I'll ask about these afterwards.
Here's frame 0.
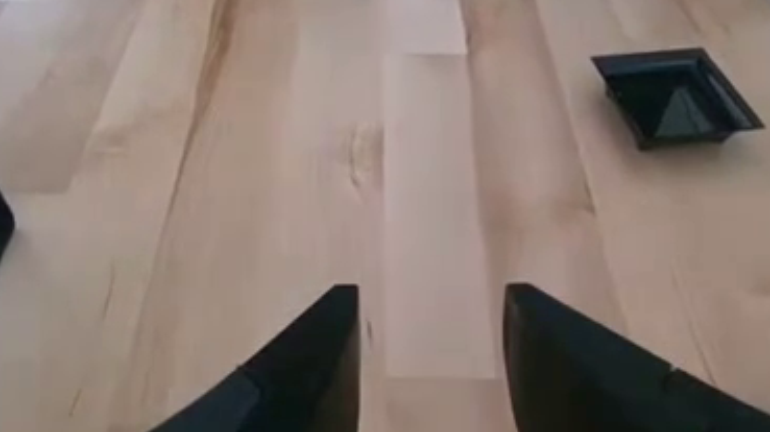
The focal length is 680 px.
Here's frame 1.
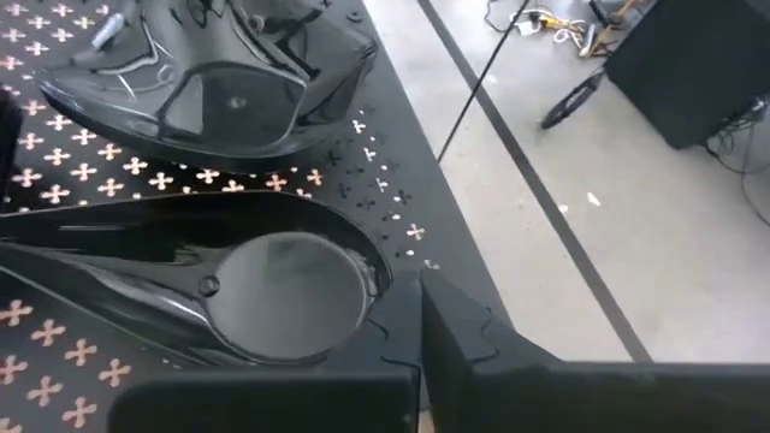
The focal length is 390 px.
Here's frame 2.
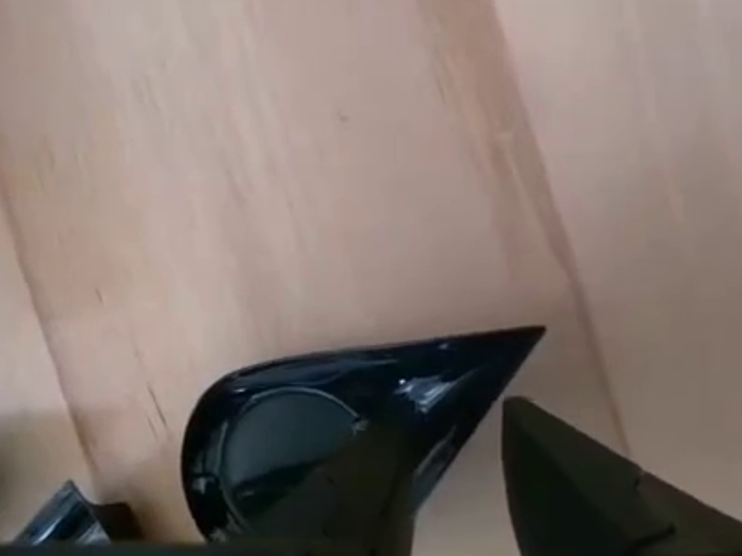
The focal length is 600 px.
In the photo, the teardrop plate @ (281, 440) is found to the left of the gripper.
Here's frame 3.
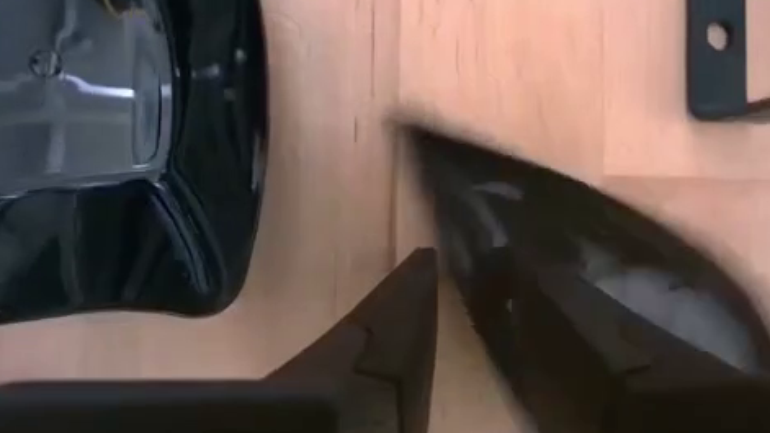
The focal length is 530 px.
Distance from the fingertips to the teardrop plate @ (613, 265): 0.027 m.
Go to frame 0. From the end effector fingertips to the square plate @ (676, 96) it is 0.266 m.
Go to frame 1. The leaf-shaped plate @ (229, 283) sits 0.062 m from the gripper's fingertips.
